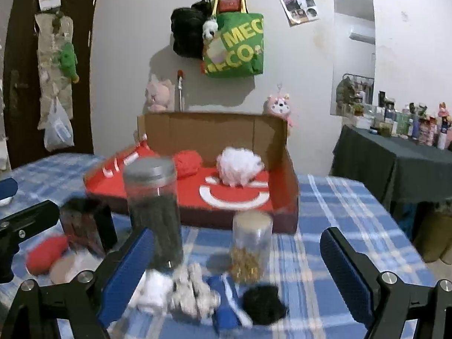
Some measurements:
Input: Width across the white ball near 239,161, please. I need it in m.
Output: 0.100 m.
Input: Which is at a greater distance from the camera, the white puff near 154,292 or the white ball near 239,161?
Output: The white ball.
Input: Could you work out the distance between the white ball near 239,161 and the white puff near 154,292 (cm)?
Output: 32.1 cm.
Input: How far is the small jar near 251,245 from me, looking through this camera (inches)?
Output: 8.4 in.
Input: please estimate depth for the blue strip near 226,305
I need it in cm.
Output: 18.8 cm.
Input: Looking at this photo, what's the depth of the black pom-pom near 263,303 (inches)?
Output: 7.0 in.
